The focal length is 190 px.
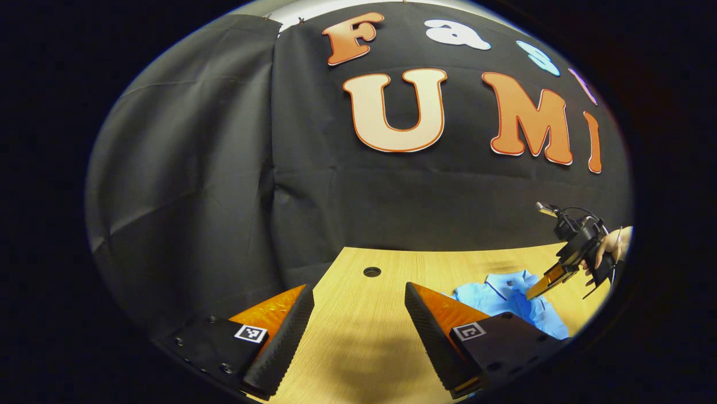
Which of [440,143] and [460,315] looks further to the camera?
[440,143]

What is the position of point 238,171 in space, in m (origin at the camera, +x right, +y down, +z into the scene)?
(-0.342, -0.101, 0.437)

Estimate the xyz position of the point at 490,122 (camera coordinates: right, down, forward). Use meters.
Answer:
(0.388, -0.269, 0.390)

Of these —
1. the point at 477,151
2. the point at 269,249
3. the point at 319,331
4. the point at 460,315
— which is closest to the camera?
the point at 460,315

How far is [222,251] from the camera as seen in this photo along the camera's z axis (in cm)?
40.5

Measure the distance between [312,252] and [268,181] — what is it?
33.5 centimetres

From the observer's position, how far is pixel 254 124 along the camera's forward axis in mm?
455

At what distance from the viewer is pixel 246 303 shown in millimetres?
439

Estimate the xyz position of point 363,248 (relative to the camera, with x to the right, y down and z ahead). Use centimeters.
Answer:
(2.1, 20.0, 67.9)

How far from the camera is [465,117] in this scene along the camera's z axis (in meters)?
0.42

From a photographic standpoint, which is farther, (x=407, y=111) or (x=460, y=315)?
(x=407, y=111)

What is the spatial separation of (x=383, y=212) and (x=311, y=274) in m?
0.39

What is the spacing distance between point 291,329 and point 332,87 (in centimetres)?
72.7

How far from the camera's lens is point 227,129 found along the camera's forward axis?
394mm

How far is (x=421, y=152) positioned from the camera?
50.2 cm

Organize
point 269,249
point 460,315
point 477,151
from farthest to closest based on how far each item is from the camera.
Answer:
point 269,249 > point 477,151 > point 460,315

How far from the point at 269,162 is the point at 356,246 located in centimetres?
46.2

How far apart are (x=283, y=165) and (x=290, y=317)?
562 mm

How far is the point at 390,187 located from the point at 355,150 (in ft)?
0.58

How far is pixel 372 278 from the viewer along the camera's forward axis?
0.51 metres

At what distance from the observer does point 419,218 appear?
22.62 inches

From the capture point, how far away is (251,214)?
47.3cm

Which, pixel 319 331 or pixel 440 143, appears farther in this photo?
pixel 440 143
